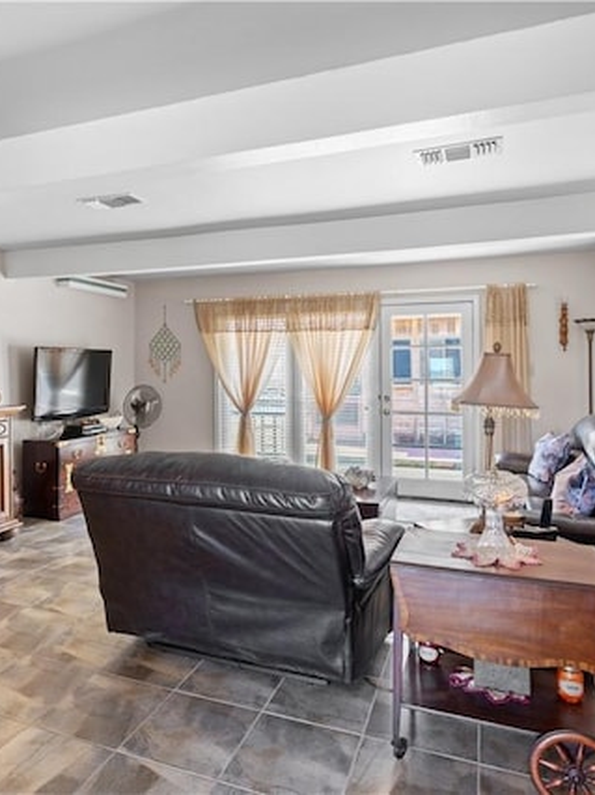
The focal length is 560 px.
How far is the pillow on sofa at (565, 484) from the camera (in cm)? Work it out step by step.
Edge pixels: (578, 454), (563, 514)
Real size ≈ 35.0 cm
Apparent size = √((578 - 563)² + (514 - 454)²) = 62 px
Distance = focal length · real size / apparent size = 560 · 35.0 / 62 = 316.1 cm
